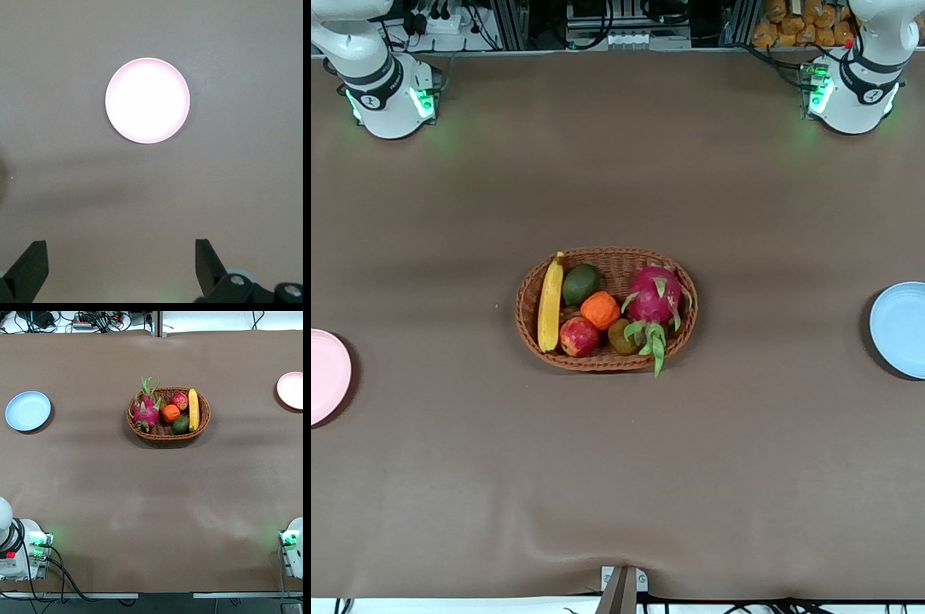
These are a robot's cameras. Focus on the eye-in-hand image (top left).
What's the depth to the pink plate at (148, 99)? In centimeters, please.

~59.7cm

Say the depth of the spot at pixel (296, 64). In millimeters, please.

~611mm

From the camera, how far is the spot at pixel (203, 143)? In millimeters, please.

~630mm

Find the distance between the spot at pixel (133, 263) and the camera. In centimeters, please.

~67.1cm

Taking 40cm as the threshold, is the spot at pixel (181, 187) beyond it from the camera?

yes

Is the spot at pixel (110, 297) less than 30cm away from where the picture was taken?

no

